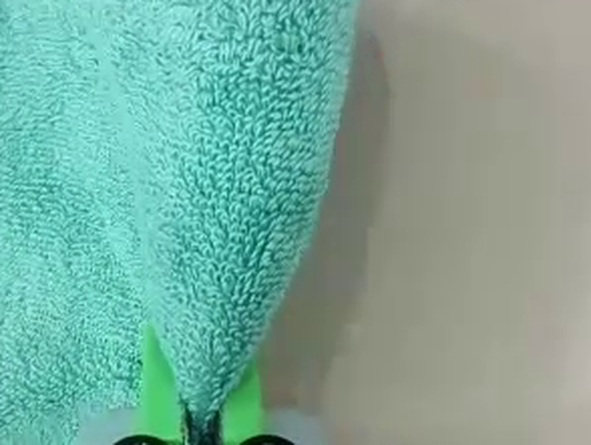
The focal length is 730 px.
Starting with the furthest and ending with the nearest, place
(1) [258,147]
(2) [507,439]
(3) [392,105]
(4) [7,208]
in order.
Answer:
(2) [507,439] → (3) [392,105] → (4) [7,208] → (1) [258,147]

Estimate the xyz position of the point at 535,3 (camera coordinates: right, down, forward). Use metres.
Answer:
(0.056, -0.048, 0.155)

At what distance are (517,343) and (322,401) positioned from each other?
55 mm

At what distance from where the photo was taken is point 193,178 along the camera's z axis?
4.78 inches

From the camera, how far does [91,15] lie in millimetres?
125

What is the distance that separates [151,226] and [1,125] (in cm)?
4.3

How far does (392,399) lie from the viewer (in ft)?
0.64

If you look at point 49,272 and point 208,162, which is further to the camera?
point 49,272

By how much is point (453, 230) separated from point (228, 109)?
0.08 meters

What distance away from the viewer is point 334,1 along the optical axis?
0.375 feet

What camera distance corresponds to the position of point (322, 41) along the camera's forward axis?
11.5cm

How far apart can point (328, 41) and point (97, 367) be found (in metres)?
0.09

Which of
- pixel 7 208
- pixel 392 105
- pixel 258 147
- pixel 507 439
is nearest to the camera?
pixel 258 147

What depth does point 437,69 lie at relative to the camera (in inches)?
6.43

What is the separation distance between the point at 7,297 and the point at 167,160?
57 mm

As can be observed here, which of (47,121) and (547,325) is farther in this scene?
(547,325)

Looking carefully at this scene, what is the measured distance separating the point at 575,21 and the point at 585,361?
0.09 meters

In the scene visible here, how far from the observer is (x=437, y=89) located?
165mm

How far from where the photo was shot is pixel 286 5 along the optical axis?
0.368 ft

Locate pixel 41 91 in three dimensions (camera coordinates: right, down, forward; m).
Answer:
(-0.050, -0.026, 0.136)

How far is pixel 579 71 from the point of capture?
159 millimetres

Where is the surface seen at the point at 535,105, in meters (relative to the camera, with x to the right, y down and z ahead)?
(0.057, -0.026, 0.163)

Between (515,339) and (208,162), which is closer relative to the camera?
(208,162)
